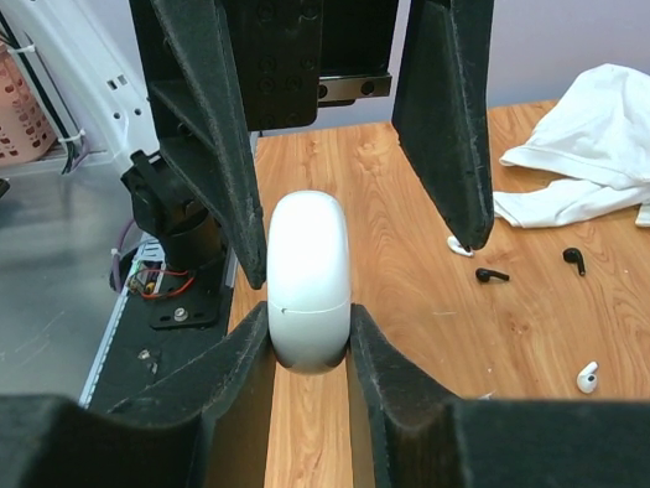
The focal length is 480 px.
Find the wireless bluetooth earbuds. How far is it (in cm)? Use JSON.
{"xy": [492, 275], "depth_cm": 47.8}
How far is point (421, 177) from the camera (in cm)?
16.9
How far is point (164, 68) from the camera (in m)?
0.154
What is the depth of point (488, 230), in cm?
13.9
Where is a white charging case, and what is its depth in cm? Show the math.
Pixel: (307, 268)
Edges: (305, 190), (311, 373)
Size in pixels = sqrt((311 - 305)^2 + (373 - 190)^2) = 183 px
Actual size: about 4.6 cm
Distance from the camera = focal length * actual size / size in pixels = 480 * 4.6 / 183 = 12.1 cm
